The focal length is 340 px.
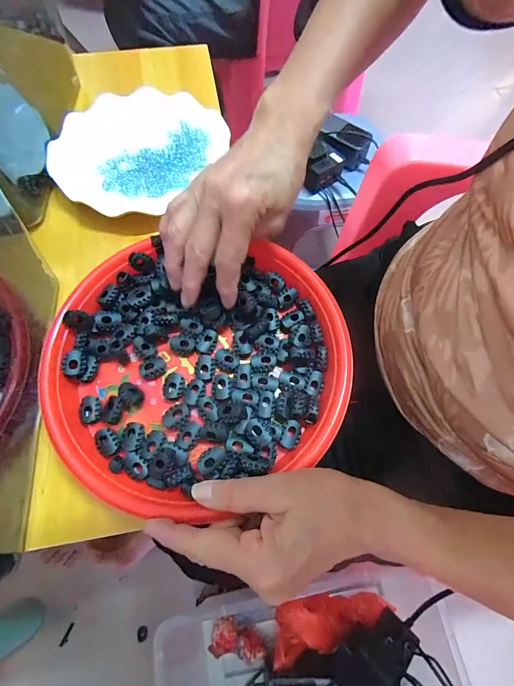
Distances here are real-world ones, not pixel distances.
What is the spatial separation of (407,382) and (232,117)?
2.726ft

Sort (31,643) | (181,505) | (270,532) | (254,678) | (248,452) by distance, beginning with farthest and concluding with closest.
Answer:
(31,643) > (254,678) > (248,452) > (181,505) > (270,532)

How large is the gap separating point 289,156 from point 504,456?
27.7 centimetres

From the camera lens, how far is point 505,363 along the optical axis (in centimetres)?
22.8

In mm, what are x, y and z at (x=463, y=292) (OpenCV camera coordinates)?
(159, -39, 259)

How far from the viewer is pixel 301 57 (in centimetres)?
24.9

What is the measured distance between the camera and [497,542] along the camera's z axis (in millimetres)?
204

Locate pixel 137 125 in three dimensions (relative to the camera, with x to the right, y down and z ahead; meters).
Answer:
(-0.138, -0.250, 0.387)

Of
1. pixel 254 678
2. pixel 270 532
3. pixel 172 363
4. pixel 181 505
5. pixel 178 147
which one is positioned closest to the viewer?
pixel 270 532

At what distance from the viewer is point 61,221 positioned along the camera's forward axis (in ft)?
1.20

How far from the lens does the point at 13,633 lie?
59.6cm

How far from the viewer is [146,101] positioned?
393 millimetres

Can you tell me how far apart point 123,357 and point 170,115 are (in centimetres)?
29.2

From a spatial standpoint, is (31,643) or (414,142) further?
(31,643)

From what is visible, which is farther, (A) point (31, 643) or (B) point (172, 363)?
(A) point (31, 643)

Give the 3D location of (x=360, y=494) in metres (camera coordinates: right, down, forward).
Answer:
(0.065, 0.095, 0.211)

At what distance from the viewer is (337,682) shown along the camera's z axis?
395mm

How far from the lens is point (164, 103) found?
391 millimetres

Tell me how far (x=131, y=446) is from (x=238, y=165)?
21.9 cm

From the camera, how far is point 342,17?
0.25 m

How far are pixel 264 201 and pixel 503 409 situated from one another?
0.22m

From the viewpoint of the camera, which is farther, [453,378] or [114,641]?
[114,641]

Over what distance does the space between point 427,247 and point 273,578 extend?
29.4 cm
